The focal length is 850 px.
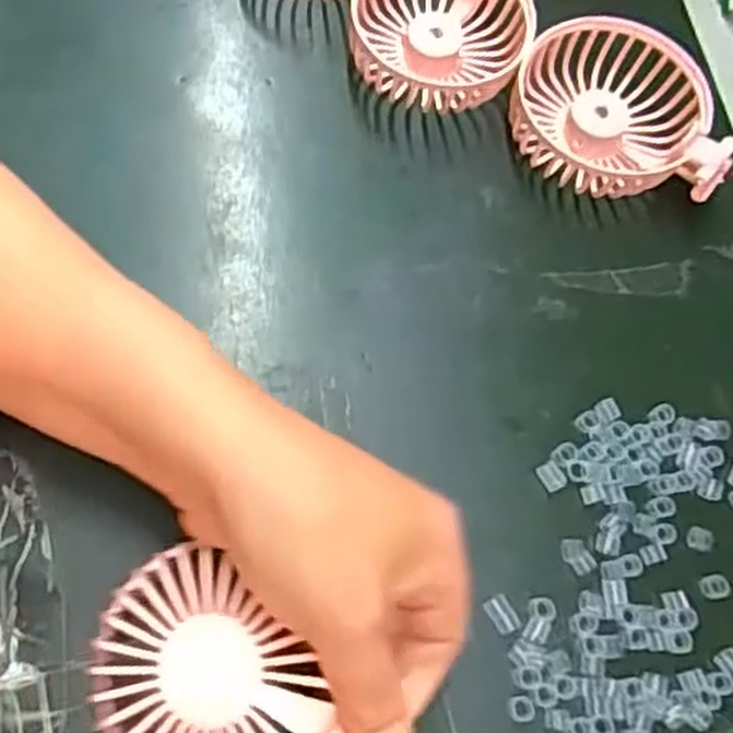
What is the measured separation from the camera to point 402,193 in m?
0.414

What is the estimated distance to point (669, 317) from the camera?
40.5cm

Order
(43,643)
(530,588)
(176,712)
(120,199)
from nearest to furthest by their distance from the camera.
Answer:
(176,712), (43,643), (530,588), (120,199)

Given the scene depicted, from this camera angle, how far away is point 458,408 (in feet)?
1.242

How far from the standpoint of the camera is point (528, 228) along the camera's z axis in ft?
1.354

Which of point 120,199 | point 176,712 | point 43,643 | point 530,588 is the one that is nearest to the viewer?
point 176,712

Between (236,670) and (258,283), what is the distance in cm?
17.1

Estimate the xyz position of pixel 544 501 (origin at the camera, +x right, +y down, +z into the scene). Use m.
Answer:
(0.072, 0.055, 0.368)

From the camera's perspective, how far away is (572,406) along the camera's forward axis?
0.384 m

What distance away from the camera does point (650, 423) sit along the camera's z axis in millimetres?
383

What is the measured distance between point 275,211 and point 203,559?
17.7cm

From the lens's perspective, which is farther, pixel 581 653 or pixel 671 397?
pixel 671 397

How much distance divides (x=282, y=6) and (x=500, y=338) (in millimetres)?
212

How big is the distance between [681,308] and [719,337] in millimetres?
20

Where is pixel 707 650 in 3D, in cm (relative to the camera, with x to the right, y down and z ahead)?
(12.9, 10.8, 35.5)

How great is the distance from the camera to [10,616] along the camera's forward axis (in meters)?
0.322

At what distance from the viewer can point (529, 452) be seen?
0.376 m

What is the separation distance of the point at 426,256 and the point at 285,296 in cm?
6.9

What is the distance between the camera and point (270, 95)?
1.390 ft

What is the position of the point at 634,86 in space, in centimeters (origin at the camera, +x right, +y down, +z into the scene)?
(13.0, -13.8, 43.0)

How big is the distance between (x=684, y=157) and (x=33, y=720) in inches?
14.08

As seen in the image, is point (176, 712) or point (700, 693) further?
point (700, 693)

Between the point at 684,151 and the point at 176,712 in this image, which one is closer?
the point at 176,712
